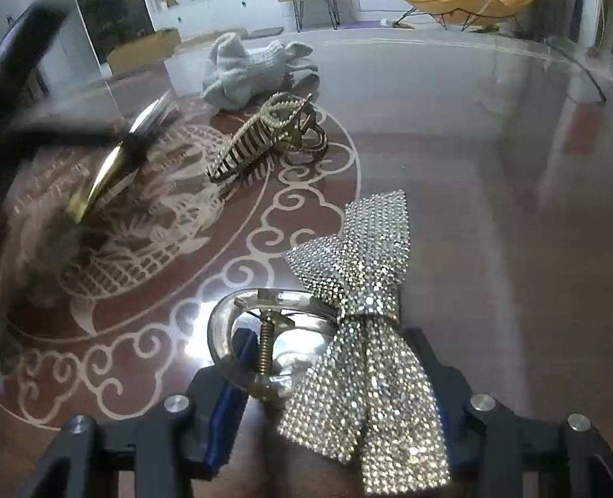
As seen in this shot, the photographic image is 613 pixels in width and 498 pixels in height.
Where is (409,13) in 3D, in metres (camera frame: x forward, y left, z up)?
(2.028, -0.735, 1.748)

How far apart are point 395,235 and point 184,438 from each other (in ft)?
0.294

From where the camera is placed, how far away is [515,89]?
0.254 m

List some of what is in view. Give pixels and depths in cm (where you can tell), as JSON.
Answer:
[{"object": "rhinestone bow hair clip", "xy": [369, 330], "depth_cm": 9.1}, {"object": "round glass-topped table", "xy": [541, 257]}, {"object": "tube", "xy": [113, 168]}]

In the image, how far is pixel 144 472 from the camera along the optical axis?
5.3 centimetres

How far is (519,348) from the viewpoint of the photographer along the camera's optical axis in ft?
0.369

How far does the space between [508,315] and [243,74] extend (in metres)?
0.230

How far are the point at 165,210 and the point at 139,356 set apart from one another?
3.54 inches

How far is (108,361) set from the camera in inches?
5.06

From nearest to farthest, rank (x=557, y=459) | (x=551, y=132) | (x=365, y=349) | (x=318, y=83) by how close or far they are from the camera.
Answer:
(x=557, y=459)
(x=365, y=349)
(x=551, y=132)
(x=318, y=83)

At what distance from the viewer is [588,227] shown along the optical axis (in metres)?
0.144

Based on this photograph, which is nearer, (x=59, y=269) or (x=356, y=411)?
(x=356, y=411)

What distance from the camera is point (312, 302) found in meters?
0.114

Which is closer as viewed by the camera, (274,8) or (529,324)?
(529,324)

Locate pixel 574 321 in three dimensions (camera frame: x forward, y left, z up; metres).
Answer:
(0.114, -0.115, -0.031)

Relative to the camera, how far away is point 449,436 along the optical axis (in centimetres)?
6.5

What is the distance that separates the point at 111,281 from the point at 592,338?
0.757ft

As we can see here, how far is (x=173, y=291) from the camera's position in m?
0.150
